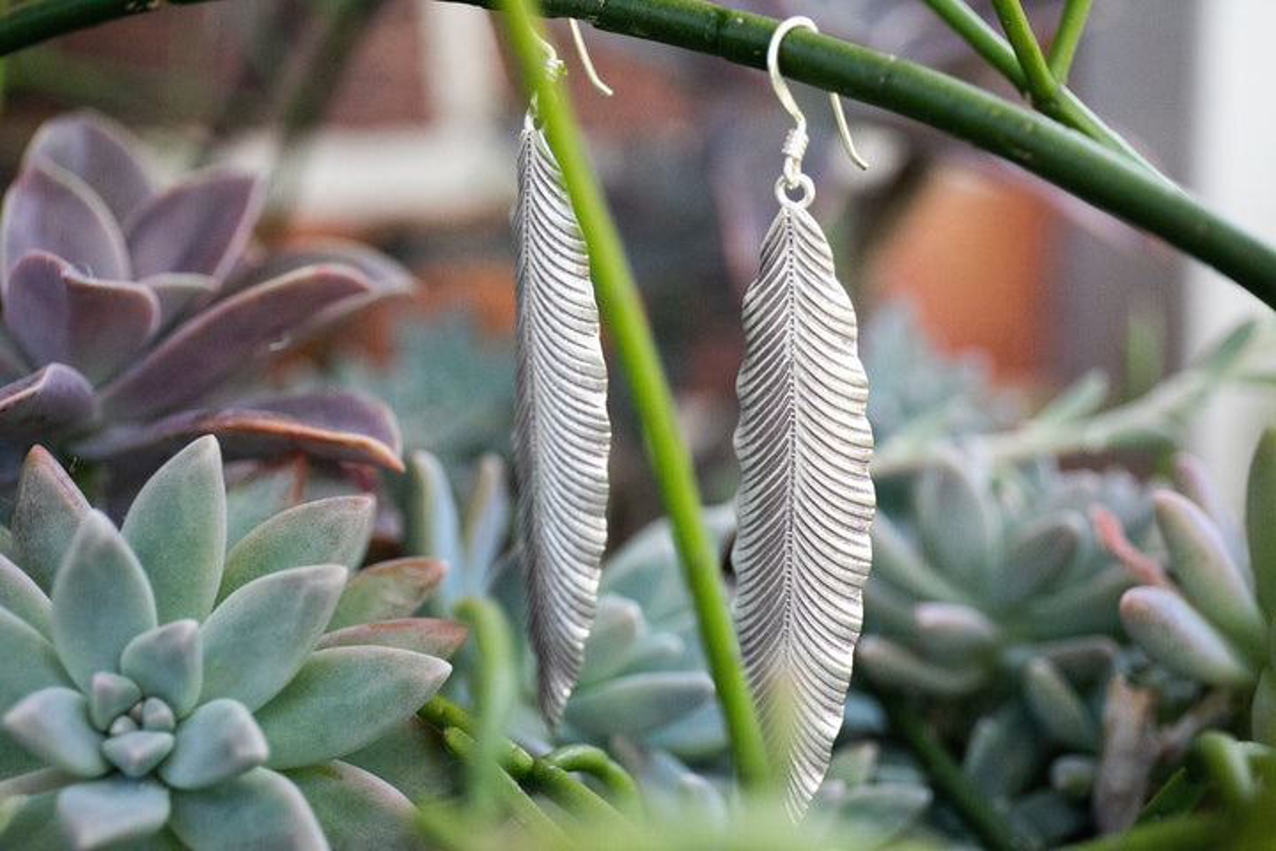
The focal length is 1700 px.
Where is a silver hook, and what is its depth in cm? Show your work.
Location: (796, 114)
Edge pixels: (780, 23), (800, 181)
Span in the image = sqrt((800 - 780)^2 + (181 - 23)^2) = 159 px
Physical span: about 1.5 cm
Distance = focal length * physical span / span in the image = 1700 * 1.5 / 159 = 16.0 cm
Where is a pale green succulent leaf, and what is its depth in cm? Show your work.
Location: (346, 701)
Edge pixels: (266, 738), (442, 660)
Span in the image = sqrt((442 - 266)^2 + (738 - 660)^2) = 193 px
Physical span: about 1.7 cm
Distance = focal length * physical span / span in the image = 1700 * 1.7 / 193 = 15.0 cm
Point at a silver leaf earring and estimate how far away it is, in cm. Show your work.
Location: (803, 479)
Edge pixels: (796, 18), (796, 819)
Span in the image = 819 - 18 = 801 px
Physical span: about 7.3 cm
Distance = focal length * physical span / span in the image = 1700 * 7.3 / 801 = 15.5 cm
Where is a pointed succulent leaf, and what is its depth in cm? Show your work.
Location: (222, 343)
Edge pixels: (105, 406), (342, 272)
Span in the image = sqrt((342 - 105)^2 + (406 - 272)^2) = 272 px
Physical span: about 3.0 cm
Distance = focal length * physical span / span in the image = 1700 * 3.0 / 272 = 18.8 cm
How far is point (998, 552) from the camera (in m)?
0.215
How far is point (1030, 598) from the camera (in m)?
0.212
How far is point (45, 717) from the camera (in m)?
0.145
